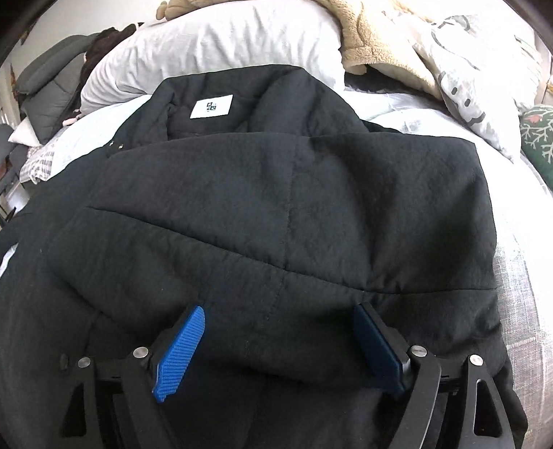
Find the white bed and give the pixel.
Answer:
(524, 282)

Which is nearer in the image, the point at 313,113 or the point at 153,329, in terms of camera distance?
the point at 153,329

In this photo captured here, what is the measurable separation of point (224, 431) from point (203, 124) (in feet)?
1.005

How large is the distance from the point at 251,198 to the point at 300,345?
0.320ft

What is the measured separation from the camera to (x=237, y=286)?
0.377 ft

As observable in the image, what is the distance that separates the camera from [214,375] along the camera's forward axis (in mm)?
91

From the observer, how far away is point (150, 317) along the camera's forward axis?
0.104 m

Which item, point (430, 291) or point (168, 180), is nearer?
point (430, 291)

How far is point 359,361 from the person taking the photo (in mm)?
87

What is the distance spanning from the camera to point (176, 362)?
7.0cm

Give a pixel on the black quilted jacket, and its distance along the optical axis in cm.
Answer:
(278, 217), 14.0 cm

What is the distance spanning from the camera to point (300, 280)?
11.6 cm

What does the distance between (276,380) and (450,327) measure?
9.7 cm

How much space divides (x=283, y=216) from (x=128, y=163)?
0.171 metres

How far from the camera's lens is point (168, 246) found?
129mm

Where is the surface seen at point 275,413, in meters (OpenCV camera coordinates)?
(-0.001, 0.088, 0.076)

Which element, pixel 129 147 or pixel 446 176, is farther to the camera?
pixel 129 147

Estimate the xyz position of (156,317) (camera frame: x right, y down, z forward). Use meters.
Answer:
(-0.068, 0.051, 0.104)

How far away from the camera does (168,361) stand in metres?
0.064
